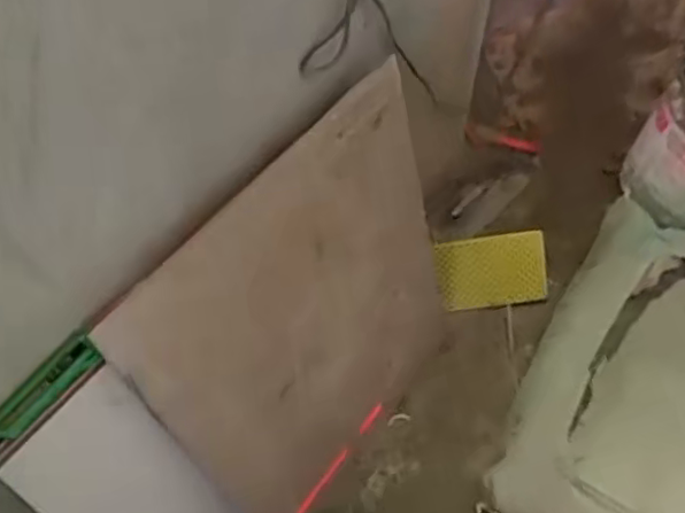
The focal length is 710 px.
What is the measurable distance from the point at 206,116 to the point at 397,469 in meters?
0.78

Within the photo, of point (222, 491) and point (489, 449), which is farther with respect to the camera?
point (489, 449)

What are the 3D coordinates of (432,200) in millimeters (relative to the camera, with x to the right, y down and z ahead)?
(197, -127, 1595)

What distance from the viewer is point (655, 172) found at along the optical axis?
4.723ft

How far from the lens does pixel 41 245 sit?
2.231ft

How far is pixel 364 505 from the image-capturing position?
1278 millimetres

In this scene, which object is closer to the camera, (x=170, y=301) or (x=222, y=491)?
(x=170, y=301)

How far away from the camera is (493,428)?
1349 millimetres

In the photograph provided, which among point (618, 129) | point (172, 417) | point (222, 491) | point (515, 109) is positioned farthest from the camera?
point (618, 129)

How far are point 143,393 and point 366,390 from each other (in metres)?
0.47

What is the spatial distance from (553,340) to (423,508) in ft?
1.21

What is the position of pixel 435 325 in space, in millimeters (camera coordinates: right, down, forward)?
(160, 118, 1285)

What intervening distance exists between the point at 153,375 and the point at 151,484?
14.1 cm

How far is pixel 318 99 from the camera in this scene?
0.94 meters

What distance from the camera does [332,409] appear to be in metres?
1.15

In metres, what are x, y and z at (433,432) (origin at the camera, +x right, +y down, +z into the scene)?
(0.161, 0.314, 1.336)

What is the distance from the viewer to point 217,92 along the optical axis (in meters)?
0.79

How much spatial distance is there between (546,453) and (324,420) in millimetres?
375

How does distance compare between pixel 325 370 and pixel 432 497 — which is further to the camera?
pixel 432 497

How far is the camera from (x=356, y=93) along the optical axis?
3.004 feet

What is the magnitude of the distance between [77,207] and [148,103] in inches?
5.60

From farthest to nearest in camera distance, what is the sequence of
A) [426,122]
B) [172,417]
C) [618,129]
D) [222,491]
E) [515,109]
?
[618,129], [515,109], [426,122], [222,491], [172,417]

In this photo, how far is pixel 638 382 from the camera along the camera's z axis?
52.06 inches
